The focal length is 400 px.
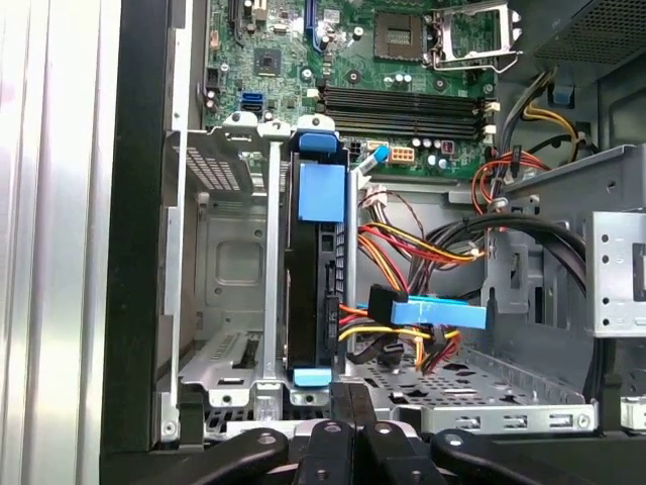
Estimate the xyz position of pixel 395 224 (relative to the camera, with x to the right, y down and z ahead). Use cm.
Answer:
(6.3, -2.0, 34.9)

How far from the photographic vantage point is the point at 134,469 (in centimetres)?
15.4

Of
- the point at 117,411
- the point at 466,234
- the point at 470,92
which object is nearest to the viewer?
the point at 117,411

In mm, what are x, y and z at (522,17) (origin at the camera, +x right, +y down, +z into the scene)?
(164, -190, 326)

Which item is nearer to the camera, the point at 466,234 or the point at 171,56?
the point at 171,56

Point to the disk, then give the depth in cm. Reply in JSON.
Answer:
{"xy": [308, 274], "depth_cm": 18.7}

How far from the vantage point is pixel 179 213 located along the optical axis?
0.17 meters

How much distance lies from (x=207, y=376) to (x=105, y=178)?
22.3cm

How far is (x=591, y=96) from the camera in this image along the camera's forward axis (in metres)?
0.37

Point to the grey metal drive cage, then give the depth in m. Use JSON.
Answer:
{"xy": [217, 293], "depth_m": 0.330}

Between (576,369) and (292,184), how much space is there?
0.21 meters

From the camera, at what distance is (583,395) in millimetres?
213

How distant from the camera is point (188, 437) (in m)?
0.16

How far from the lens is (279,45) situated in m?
0.33

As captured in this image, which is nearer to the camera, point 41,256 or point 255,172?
point 255,172

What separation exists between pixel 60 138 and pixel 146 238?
0.24 metres

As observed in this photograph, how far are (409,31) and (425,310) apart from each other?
0.29 metres

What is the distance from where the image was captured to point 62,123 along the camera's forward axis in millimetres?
328

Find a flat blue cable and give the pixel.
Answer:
[434, 312]

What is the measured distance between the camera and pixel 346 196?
0.20 meters
